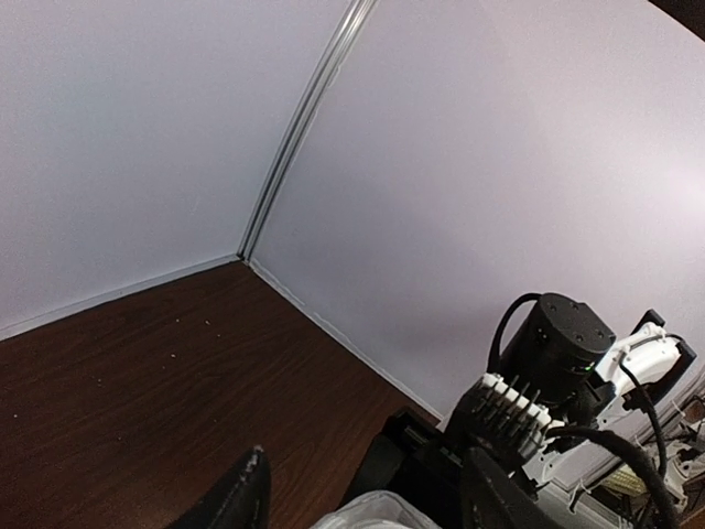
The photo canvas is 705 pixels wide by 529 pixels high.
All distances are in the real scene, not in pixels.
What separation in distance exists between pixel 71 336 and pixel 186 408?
0.744 feet

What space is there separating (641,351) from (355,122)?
655mm

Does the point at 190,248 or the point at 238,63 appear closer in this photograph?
the point at 238,63

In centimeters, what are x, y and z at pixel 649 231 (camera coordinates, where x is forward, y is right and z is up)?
(52.9, 51.8, 7.9)

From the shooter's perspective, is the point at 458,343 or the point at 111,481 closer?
the point at 111,481

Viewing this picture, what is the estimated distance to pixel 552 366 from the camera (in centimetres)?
19.3

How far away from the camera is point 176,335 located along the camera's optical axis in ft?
1.932

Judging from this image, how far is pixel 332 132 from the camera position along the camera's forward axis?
0.757 m

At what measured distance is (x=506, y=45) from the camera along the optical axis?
565 millimetres

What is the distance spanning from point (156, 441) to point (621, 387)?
1.824 ft

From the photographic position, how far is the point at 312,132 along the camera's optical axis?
2.549 feet

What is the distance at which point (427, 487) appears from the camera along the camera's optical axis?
0.167 m

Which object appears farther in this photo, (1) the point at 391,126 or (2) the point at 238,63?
(1) the point at 391,126

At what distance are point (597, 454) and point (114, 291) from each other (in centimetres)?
105.7

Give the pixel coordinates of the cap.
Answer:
(375, 513)

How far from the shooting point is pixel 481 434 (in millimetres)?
125

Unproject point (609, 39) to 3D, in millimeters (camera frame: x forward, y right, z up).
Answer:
(476, 451, 431)

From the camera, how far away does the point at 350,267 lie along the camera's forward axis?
31.81 inches
